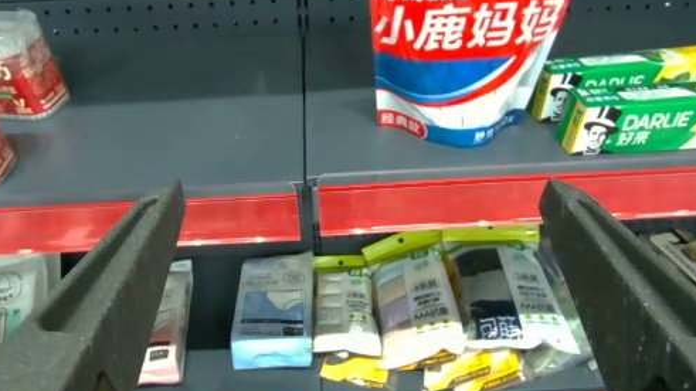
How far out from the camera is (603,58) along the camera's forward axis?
421 mm

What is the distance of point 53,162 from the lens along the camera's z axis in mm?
400

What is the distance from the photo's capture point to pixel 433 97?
373 mm

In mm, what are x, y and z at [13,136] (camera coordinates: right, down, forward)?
(-309, -54, 430)

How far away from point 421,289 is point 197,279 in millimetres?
376

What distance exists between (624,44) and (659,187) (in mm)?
246

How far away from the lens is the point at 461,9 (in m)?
0.336

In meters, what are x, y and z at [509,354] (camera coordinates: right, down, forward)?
(0.215, 0.212, 0.639)

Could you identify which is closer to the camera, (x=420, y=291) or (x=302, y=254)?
(x=420, y=291)

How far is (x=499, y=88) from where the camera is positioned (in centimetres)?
37.3

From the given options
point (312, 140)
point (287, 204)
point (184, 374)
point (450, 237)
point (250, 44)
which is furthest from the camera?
point (450, 237)

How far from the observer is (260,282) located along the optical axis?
2.486ft

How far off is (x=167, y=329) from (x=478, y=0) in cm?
60.4

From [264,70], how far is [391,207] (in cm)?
24.5

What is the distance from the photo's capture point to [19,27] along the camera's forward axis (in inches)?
16.13

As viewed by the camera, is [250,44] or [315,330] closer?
[250,44]

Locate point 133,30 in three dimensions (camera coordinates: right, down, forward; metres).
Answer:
(-0.260, -0.201, 0.577)

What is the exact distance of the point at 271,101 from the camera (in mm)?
472

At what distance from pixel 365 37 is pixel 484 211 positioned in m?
0.292

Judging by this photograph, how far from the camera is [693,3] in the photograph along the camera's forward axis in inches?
24.26

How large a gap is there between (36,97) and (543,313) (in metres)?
0.649

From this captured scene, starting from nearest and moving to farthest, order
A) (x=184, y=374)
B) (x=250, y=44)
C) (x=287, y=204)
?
(x=287, y=204), (x=250, y=44), (x=184, y=374)

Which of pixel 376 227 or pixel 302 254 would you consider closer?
pixel 376 227
